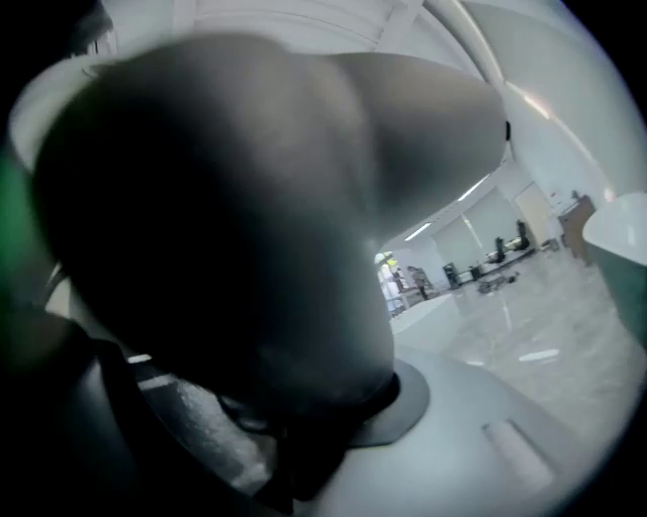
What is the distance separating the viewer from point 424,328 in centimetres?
157.8

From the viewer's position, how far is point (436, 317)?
1.71 meters

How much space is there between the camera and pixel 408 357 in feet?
4.51

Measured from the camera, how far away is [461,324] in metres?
1.82

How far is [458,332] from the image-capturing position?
5.632 feet
